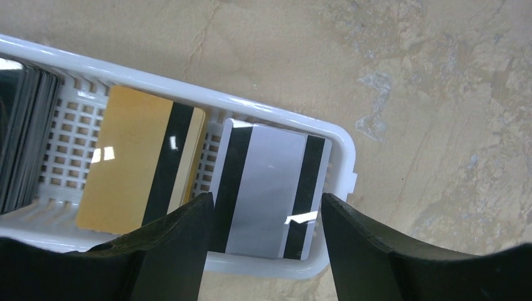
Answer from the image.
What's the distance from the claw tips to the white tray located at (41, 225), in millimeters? 132 millimeters.
